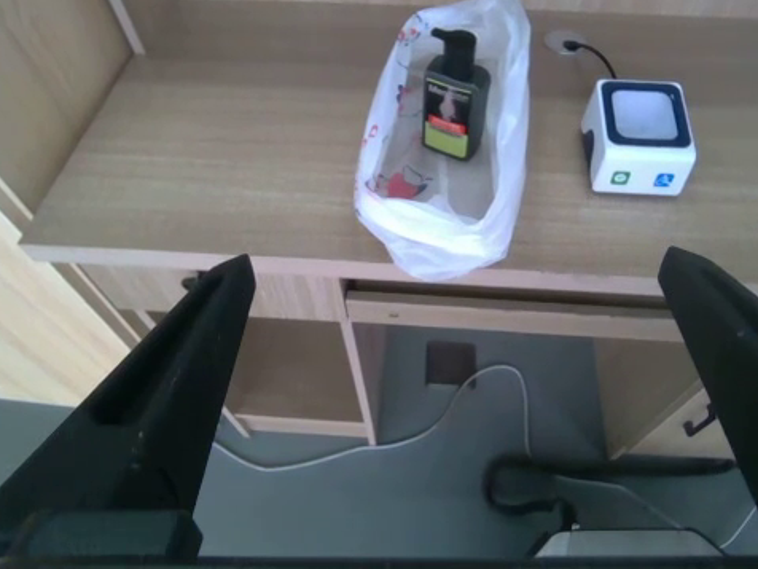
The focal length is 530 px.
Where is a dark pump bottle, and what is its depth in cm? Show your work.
Pixel: (457, 80)
Opposite edges: (452, 156), (461, 30)
Size in the image = sqrt((461 - 452)**2 + (156 - 30)**2) = 126 px
Real size ~ 13.0 cm
Depth = focal length * real size / size in the image = 530 * 13.0 / 126 = 54.7 cm
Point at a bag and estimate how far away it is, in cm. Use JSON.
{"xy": [446, 220], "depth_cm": 44.3}
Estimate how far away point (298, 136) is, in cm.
61.7
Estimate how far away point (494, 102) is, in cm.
59.4
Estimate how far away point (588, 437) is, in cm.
113.5
